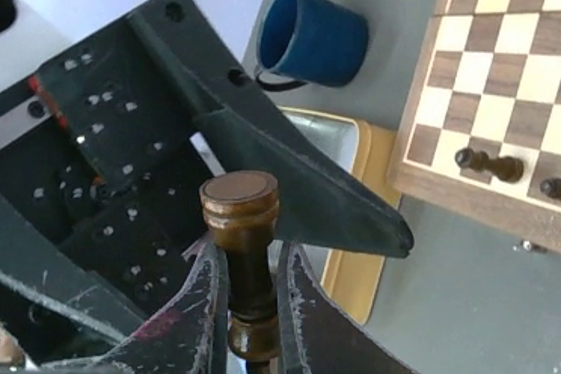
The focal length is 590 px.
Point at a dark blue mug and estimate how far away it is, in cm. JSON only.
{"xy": [314, 39], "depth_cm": 57.0}
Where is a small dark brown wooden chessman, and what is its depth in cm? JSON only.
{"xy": [505, 168], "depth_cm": 37.3}
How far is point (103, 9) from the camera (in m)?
0.834
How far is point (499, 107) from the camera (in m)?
0.402
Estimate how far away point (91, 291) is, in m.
0.155
